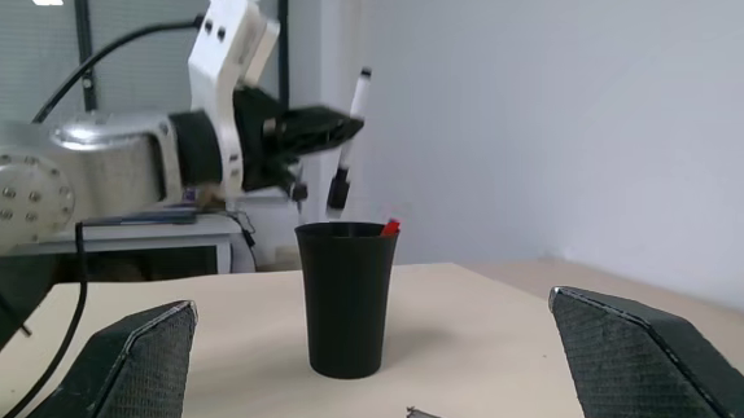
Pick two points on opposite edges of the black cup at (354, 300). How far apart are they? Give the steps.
True size: about 6.3 cm
Opposite edges: (306, 300), (386, 300)
Size in pixels = 386 - 306 = 80 px
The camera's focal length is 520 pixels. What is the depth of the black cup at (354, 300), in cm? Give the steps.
Distance from the camera = focal length * true size / size in pixels = 520 * 6.3 / 80 = 41.0 cm
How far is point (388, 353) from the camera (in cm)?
45.3
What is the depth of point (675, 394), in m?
0.067
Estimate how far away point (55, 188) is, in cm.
27.0
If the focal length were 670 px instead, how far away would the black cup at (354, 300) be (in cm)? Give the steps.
Distance from the camera = focal length * true size / size in pixels = 670 * 6.3 / 80 = 52.8 cm
